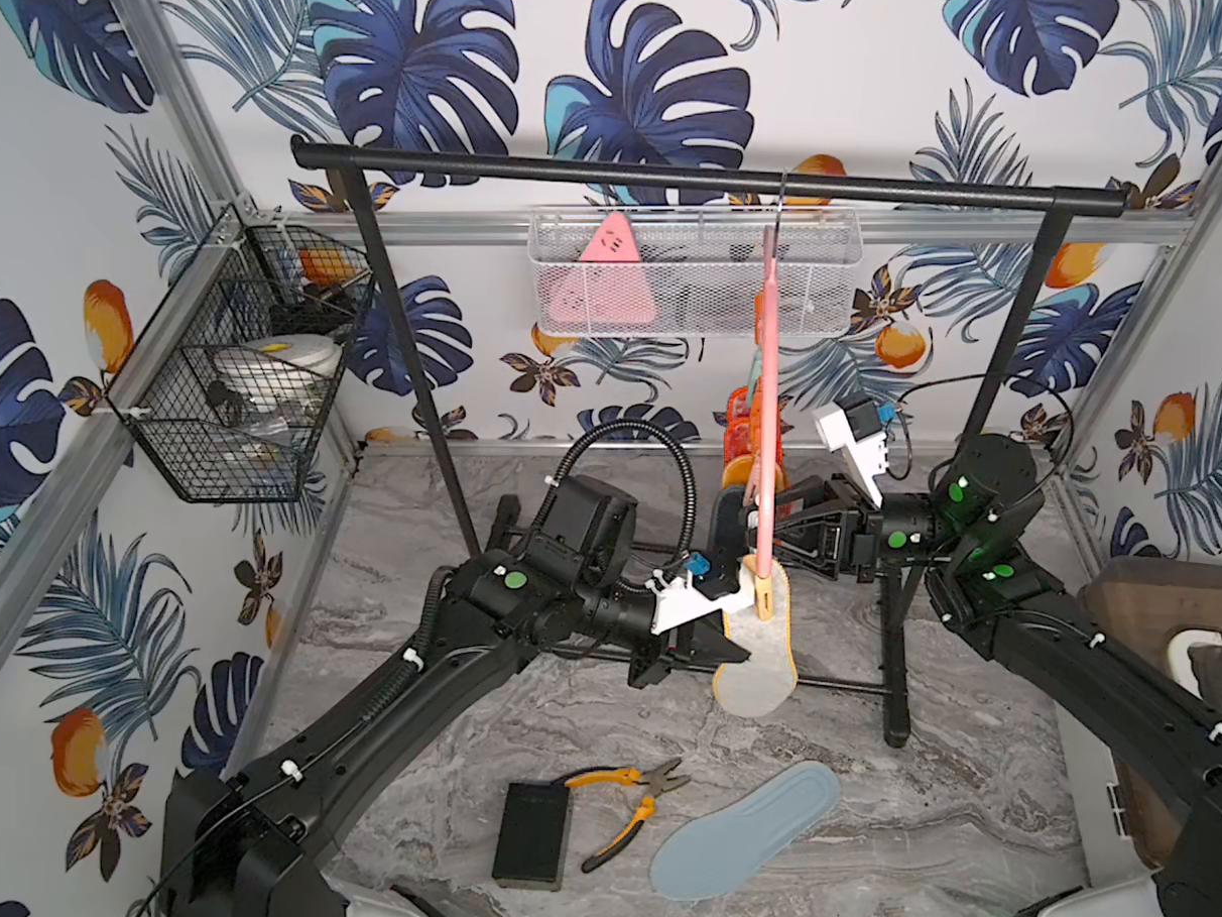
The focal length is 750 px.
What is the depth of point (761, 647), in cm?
68.1
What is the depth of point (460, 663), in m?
0.501
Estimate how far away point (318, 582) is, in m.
1.111
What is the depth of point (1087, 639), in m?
0.542
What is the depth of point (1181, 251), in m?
0.957
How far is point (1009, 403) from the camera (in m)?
1.203
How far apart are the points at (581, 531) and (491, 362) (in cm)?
66.1
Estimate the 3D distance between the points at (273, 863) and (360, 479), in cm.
90.8
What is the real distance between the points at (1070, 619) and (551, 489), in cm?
40.8
